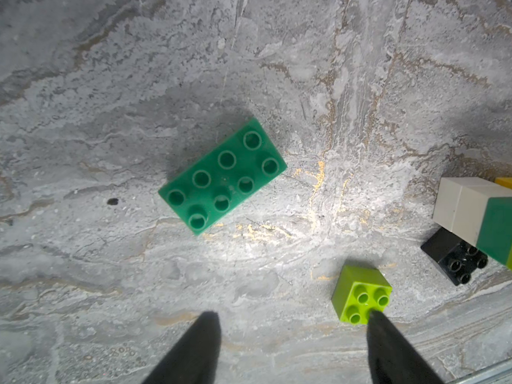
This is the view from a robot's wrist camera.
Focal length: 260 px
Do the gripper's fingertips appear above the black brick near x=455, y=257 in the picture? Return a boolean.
False
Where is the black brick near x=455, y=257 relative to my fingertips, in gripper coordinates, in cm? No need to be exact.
Right by 12 centimeters, down by 4 centimeters and forward by 8 centimeters
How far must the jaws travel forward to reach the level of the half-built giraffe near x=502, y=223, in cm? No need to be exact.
Approximately 6 centimeters
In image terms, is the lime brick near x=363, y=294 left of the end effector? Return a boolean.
False
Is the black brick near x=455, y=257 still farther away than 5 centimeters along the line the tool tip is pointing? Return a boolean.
True
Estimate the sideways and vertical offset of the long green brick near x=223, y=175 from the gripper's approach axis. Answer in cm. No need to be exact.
Left by 4 centimeters and up by 3 centimeters
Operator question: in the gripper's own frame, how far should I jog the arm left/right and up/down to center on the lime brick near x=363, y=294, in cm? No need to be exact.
Right by 5 centimeters and down by 5 centimeters
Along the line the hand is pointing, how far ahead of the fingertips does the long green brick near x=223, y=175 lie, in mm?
Approximately 62 millimeters
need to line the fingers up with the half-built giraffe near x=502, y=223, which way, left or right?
Right
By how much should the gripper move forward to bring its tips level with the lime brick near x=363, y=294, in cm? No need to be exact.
Approximately 6 centimeters
